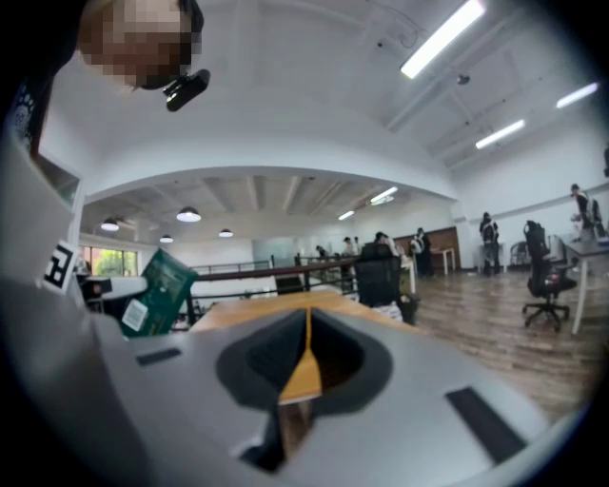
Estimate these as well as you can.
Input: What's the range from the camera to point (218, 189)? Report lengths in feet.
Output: 15.4 feet
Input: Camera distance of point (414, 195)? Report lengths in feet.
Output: 15.5 feet
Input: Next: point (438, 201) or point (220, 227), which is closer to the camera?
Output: point (438, 201)
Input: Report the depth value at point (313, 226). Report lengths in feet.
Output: 22.7 feet
